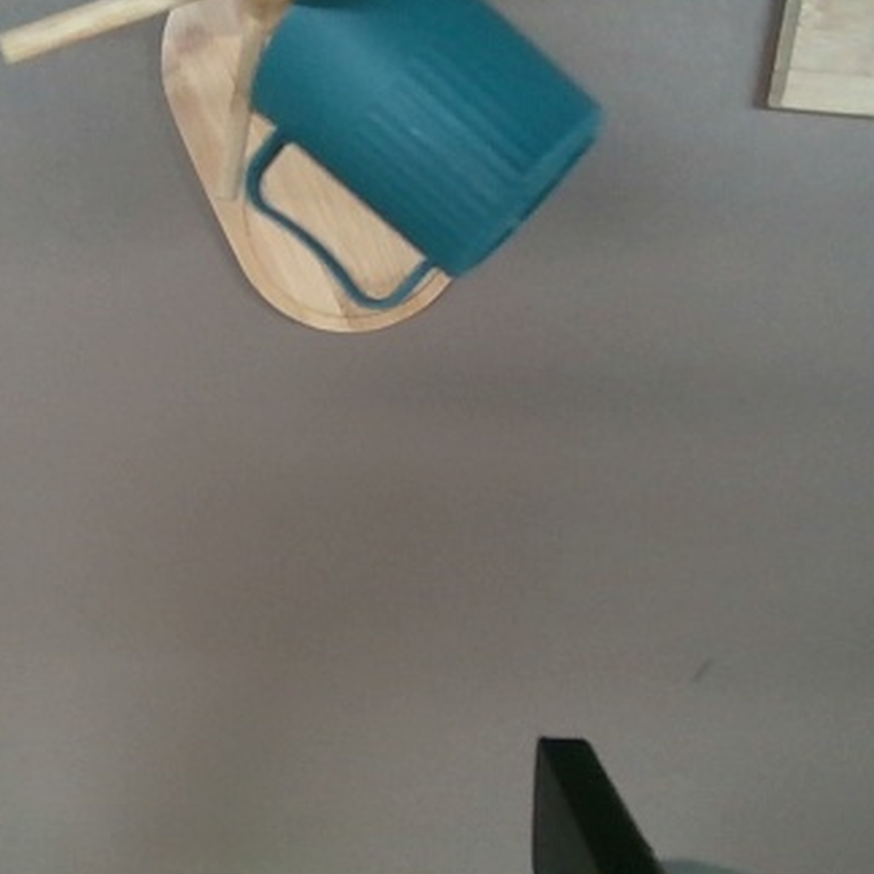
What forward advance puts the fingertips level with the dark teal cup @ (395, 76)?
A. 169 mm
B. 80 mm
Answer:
A
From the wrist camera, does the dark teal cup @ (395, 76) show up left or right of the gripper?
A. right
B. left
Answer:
A
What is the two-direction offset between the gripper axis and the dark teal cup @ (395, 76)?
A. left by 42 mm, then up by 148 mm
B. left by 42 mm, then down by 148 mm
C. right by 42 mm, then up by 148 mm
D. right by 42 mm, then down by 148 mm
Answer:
C
